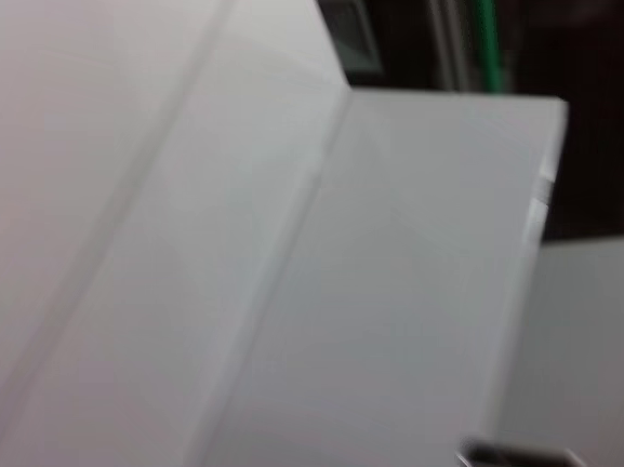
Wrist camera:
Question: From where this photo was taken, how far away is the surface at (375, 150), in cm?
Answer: 119.2 centimetres.

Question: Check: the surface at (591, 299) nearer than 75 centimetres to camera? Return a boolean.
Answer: False

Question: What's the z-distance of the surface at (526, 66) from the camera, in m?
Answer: 3.439 metres.

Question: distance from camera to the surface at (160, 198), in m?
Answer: 0.816 metres.

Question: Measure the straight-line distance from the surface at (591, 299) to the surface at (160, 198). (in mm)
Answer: 1158 millimetres.

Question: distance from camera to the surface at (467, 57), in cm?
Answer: 299.9 centimetres.

